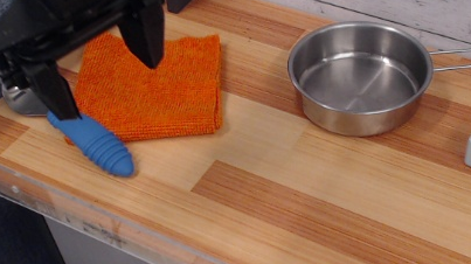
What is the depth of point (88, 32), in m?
0.364
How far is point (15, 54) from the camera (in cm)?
34.0
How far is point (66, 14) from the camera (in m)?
0.338
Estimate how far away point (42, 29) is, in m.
0.336
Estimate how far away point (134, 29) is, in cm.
39.3
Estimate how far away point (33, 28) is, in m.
0.335
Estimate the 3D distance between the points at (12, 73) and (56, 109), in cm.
3.2
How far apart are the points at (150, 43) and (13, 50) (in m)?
0.074
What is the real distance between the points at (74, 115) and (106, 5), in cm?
6.2
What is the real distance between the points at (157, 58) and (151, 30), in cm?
2.4
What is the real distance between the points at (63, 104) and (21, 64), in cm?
3.6
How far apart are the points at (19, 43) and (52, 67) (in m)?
0.020
